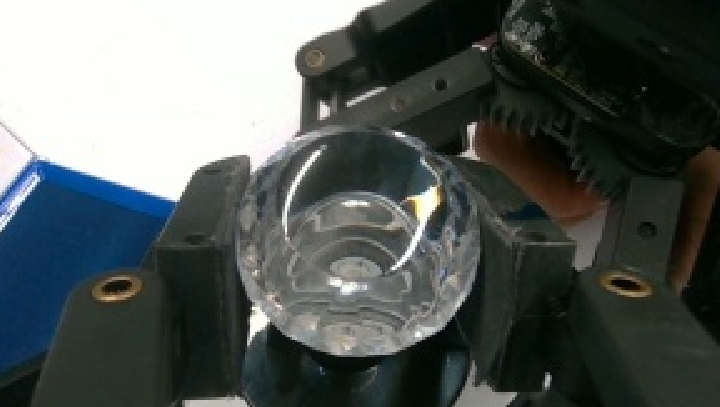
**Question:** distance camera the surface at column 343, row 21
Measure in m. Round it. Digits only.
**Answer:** 0.31

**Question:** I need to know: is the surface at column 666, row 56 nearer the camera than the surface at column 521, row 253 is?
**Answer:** No

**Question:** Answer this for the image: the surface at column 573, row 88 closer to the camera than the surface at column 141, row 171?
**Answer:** Yes

